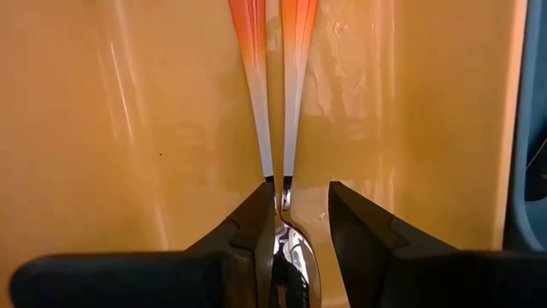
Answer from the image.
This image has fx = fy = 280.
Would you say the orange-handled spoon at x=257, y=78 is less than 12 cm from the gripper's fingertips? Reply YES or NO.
YES

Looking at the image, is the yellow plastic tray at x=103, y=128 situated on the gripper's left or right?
left

